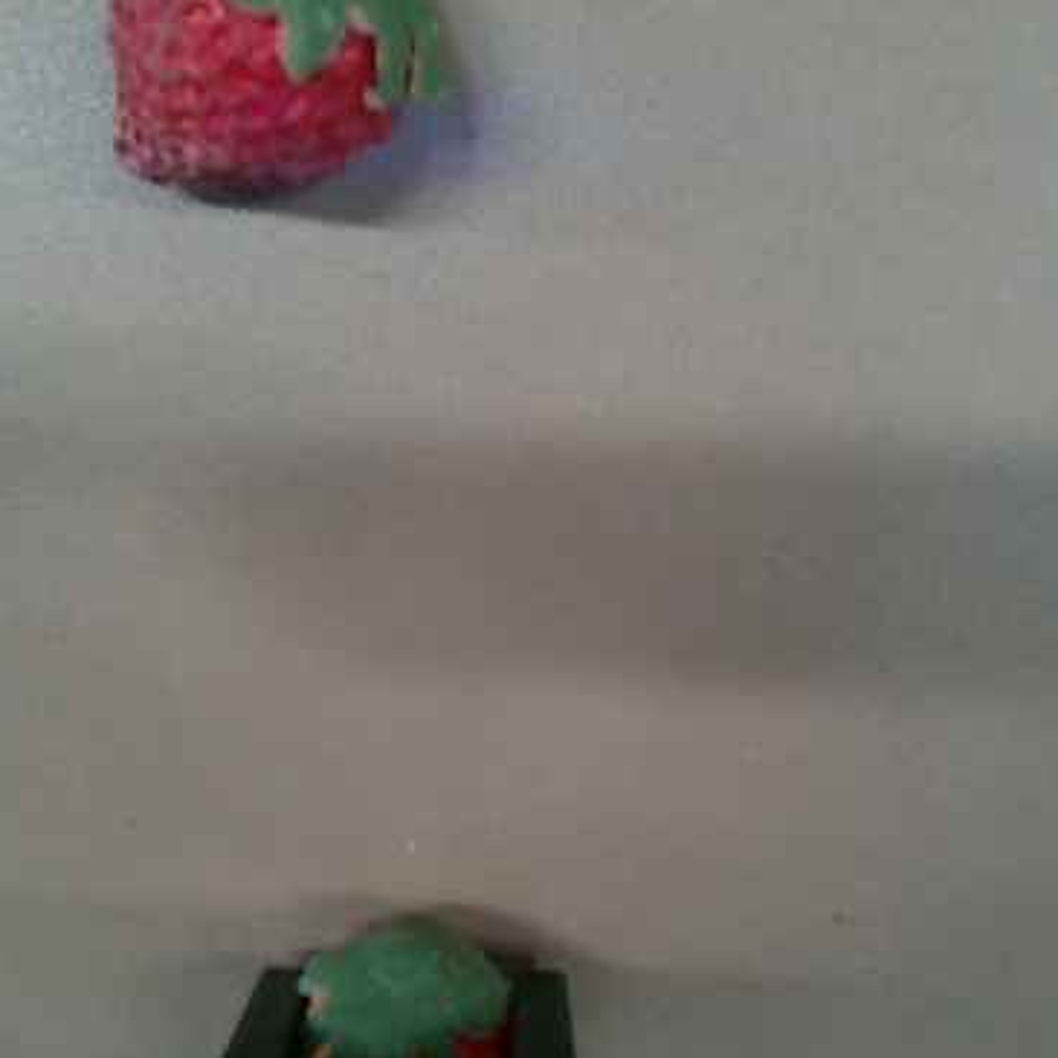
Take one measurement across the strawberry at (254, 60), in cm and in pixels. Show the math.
Real size ≈ 3.3 cm
Edge pixels: (114, 60), (442, 60)
Size in pixels = 442 − 114 = 328 px
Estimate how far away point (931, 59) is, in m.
0.121
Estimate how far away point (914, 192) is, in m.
0.125
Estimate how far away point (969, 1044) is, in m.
0.157
